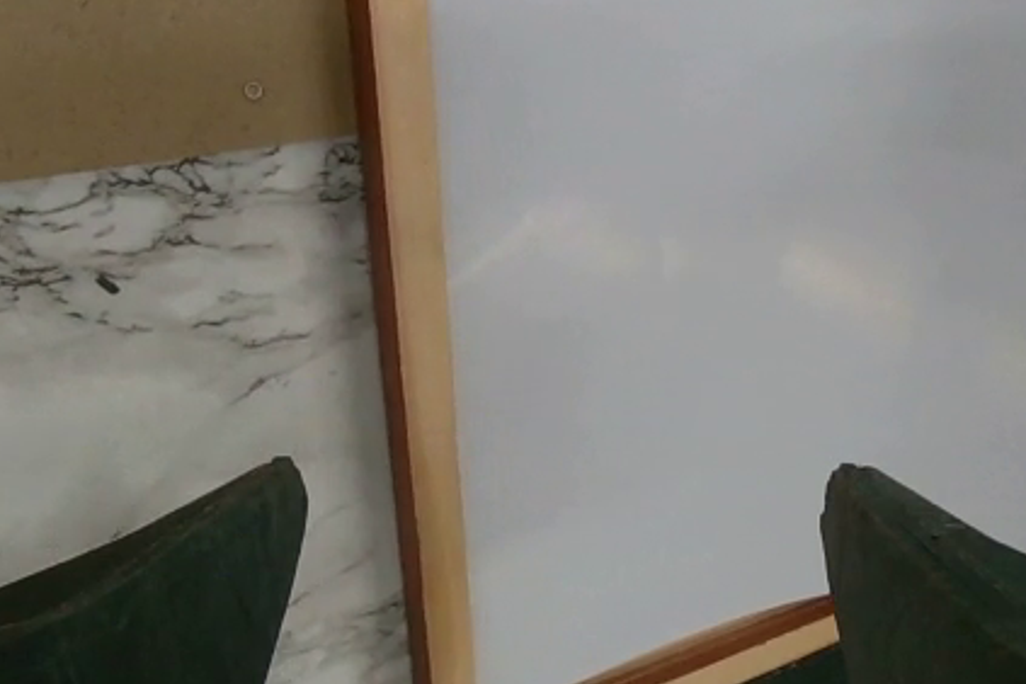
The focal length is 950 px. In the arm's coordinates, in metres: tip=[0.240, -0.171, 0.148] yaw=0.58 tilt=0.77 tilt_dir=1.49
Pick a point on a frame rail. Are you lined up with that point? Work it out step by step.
Frame rail: at (399, 260)
Going straight down, the gripper lands at: (336, 318)
Error right in the image ≈ 0.012 m
Error up in the image ≈ 0.018 m
Image right, in the arm's axes = (cos(yaw), sin(yaw)) = (cos(0.58), sin(0.58)) = (0.836, 0.548)
Image up, in the arm's axes = (-sin(yaw), cos(yaw)) = (-0.548, 0.836)
Move = error right · image right + error up · image up = 0.012 · (0.836, 0.548) + 0.018 · (-0.548, 0.836) = (0.000, 0.022) m
Goal = tip + move = (0.240, -0.171) + (0.000, 0.022) = (0.240, -0.149) m
Distance to move = √(0.000² + 0.022²) = 0.022 m
Lined up (within 0.02 m)? 0.022 ≥ 0.02, so no
